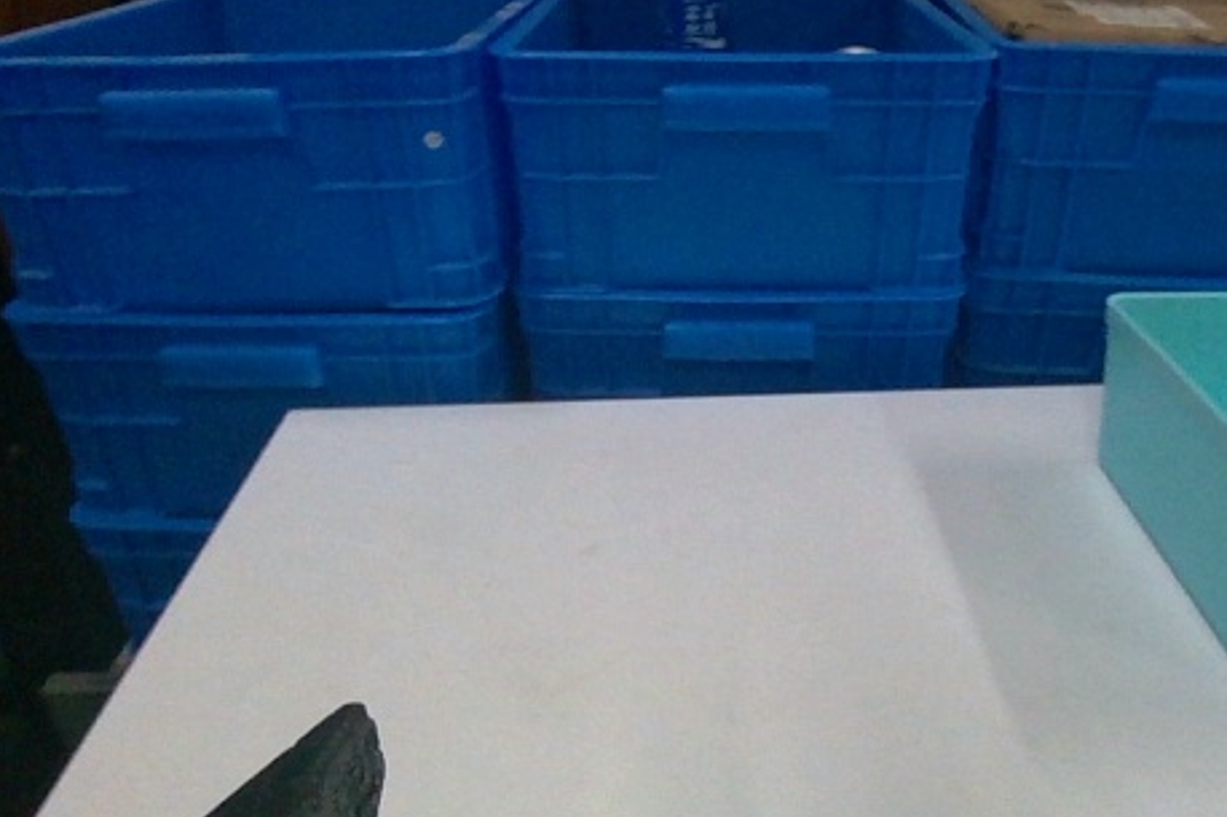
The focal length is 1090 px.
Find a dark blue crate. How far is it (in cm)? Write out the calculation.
Position in the image: (1131, 159)
Edges: (1193, 273), (1202, 48)
Apparent span = sqrt((1202 - 1193)^2 + (273 - 48)^2) = 225 px
Real span: about 15.7 cm
Distance = focal length * real span / apparent span = 1090 * 15.7 / 225 = 76.1 cm
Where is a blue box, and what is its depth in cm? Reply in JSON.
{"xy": [226, 145], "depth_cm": 65.5}
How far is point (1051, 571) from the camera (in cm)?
54.9
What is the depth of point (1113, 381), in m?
0.61
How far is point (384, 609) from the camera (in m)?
0.53
